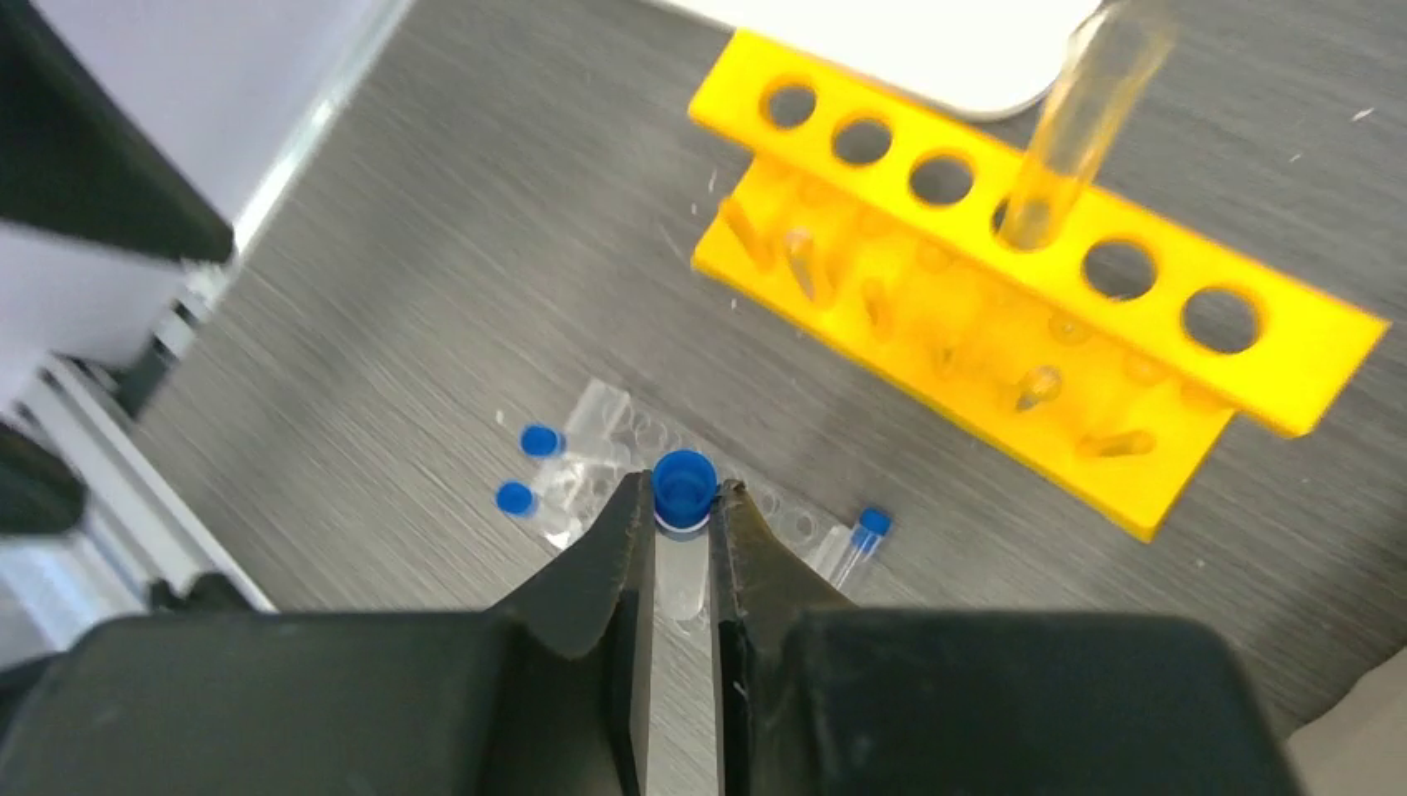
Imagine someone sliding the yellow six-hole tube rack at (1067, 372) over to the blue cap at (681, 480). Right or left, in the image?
left
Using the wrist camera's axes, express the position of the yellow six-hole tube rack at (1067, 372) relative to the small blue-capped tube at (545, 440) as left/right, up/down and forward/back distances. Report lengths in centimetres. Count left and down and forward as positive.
-21.1, -2.7, 1.1
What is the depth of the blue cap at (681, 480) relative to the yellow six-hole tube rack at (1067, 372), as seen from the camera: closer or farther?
closer
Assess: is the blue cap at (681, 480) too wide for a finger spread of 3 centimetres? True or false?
False.
